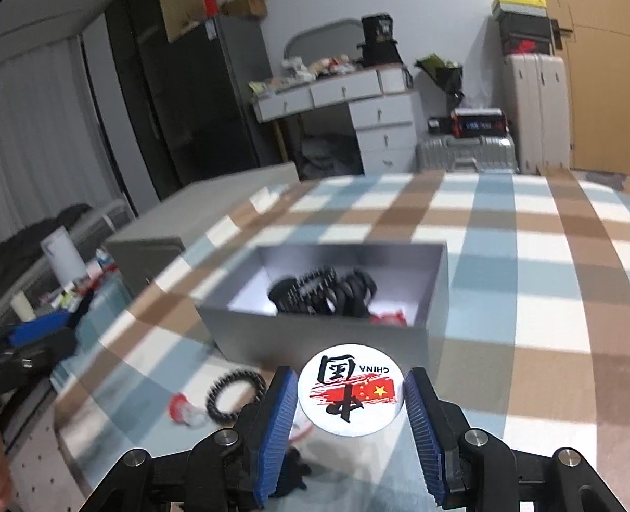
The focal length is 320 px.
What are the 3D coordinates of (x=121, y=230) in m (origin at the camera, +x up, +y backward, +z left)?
(0.081, -0.753, 0.522)

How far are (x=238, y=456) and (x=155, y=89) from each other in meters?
2.828

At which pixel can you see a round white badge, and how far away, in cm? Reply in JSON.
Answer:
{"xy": [350, 389], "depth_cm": 11.3}

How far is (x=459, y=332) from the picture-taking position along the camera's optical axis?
8.94 inches

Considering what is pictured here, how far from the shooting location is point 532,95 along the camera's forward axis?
3.695 ft

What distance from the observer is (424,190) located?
50.9 cm

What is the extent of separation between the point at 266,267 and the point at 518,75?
5.038ft

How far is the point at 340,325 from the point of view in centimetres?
18.3

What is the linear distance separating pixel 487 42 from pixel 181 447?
2.236 metres

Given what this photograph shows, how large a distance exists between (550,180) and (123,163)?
130.46 inches

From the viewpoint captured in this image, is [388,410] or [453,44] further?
[453,44]

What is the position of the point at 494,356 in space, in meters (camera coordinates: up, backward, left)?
(-0.070, -0.195, -0.128)

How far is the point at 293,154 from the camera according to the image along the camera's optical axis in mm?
2156

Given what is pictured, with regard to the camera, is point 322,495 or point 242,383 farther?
point 242,383

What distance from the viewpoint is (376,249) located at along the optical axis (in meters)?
0.257

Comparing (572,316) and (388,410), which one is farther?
(572,316)

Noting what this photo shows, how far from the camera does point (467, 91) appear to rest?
1.674m

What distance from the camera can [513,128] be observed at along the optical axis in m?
1.372
